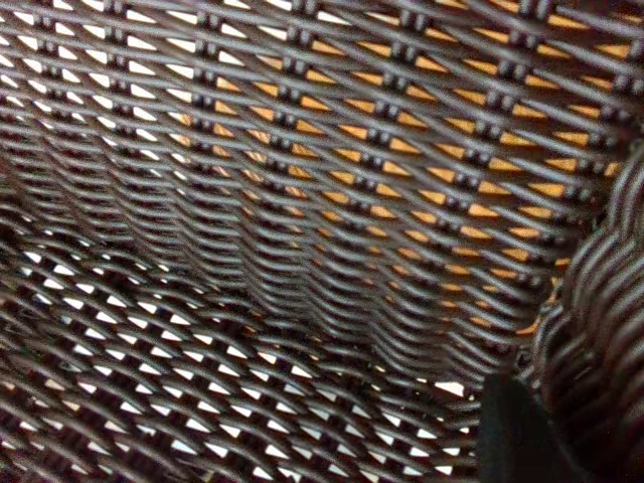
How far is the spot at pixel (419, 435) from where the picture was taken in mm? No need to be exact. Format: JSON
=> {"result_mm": 185}
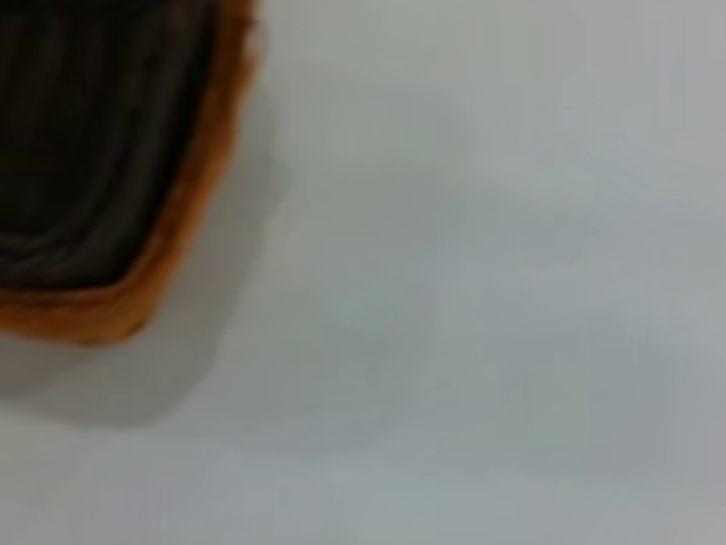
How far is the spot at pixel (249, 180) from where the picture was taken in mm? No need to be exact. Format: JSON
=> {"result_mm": 611}
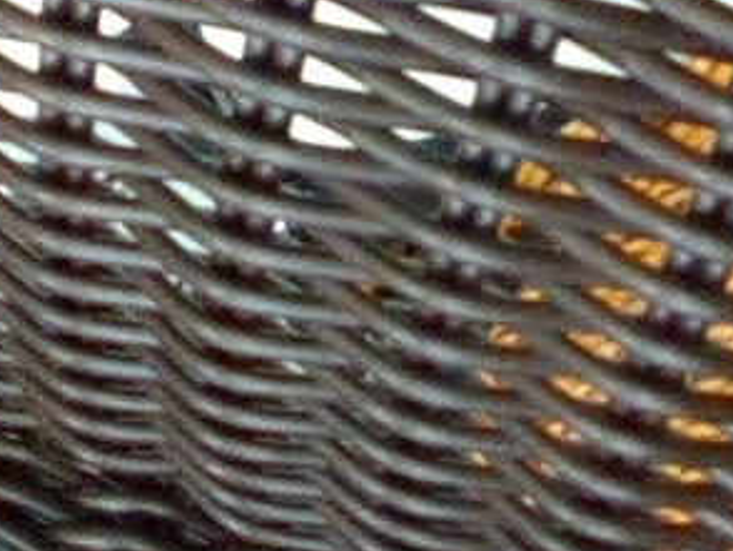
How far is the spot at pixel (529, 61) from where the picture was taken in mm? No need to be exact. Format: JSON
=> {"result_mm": 153}
